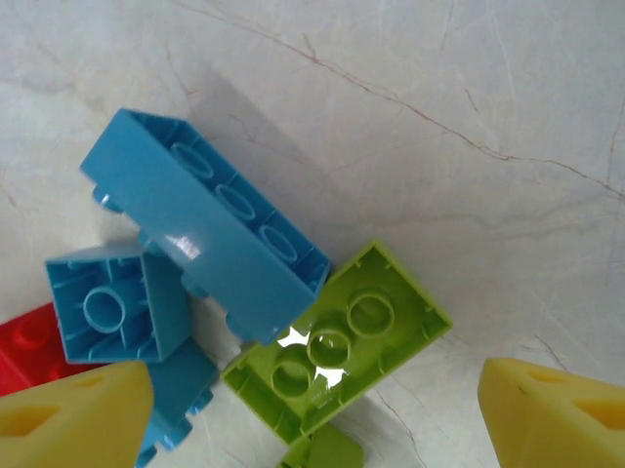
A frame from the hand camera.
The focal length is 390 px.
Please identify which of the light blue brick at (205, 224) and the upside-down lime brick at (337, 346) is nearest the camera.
The light blue brick.
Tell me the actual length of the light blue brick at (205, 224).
63 mm.
